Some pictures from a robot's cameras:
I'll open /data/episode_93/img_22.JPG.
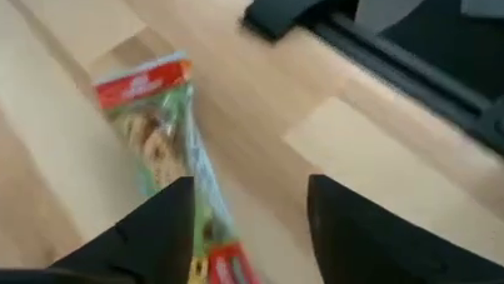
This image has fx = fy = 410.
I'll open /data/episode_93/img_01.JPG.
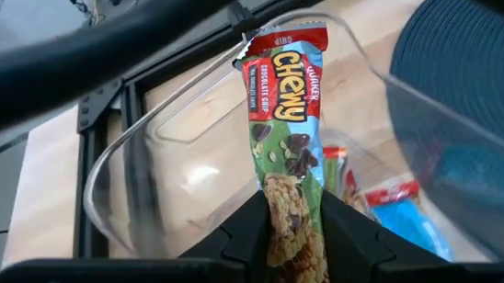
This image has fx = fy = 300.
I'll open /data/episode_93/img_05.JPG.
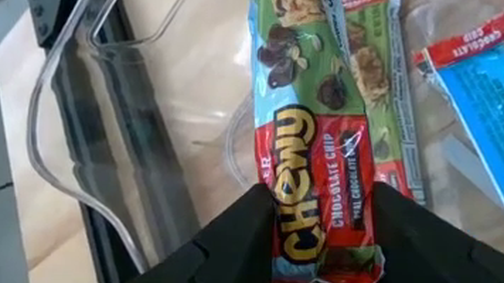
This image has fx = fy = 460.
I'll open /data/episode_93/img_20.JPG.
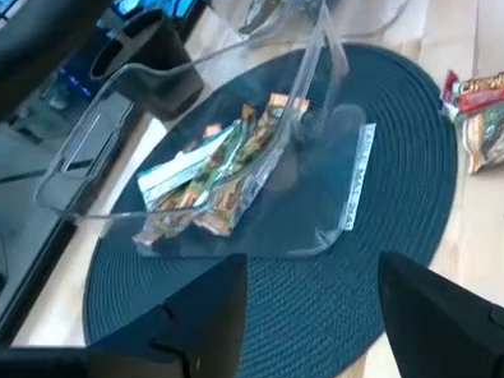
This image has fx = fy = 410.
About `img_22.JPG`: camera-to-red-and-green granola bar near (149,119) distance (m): 0.163
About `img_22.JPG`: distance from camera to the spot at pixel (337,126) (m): 0.179
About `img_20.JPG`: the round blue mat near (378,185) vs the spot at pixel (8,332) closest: round blue mat near (378,185)
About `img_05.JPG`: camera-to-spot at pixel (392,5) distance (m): 0.197
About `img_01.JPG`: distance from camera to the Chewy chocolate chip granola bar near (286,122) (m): 0.101
